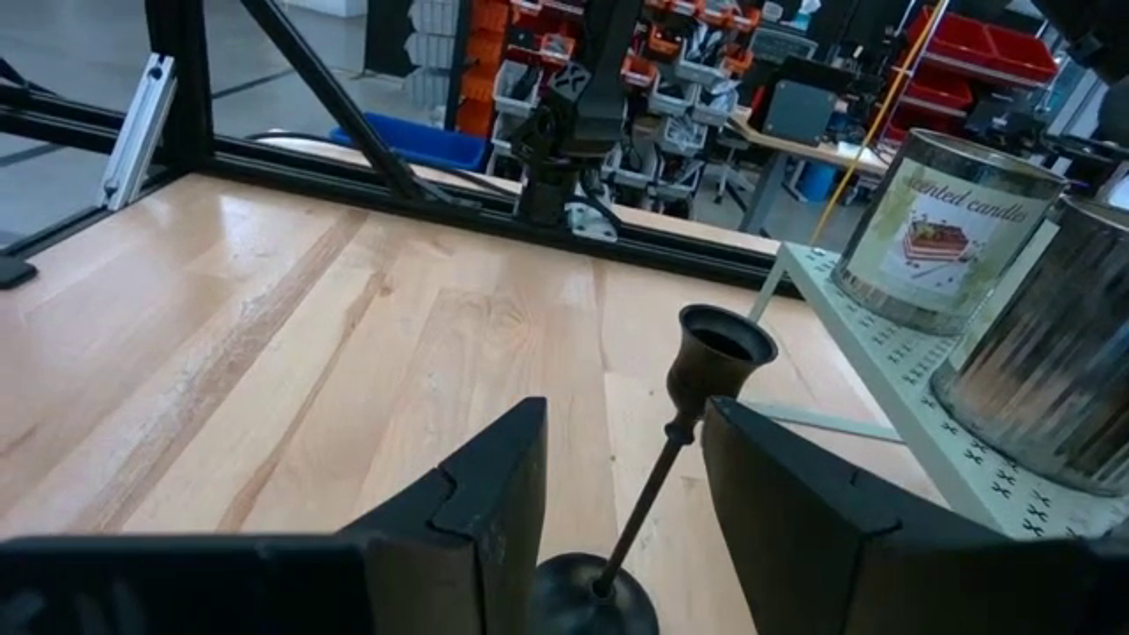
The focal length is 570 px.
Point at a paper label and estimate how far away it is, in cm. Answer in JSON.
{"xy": [949, 228], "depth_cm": 26.9}
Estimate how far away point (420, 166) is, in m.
0.729
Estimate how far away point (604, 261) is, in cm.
61.3
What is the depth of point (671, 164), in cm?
216.1
